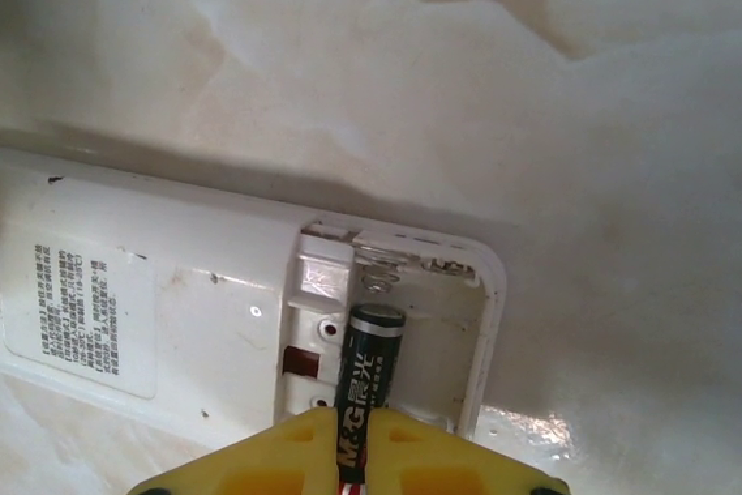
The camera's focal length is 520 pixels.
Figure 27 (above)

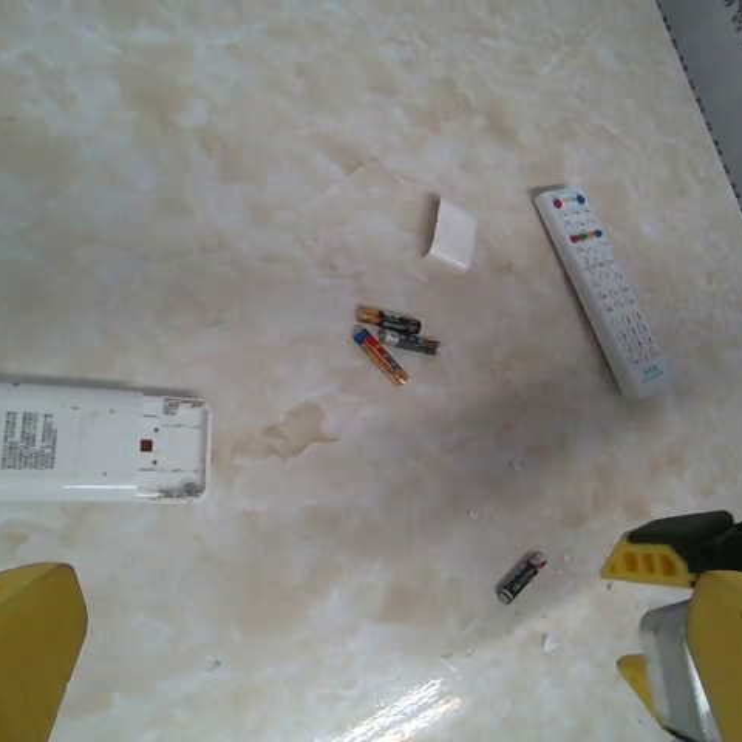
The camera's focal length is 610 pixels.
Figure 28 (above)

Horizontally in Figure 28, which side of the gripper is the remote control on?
right

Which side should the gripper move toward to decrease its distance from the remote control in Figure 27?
left

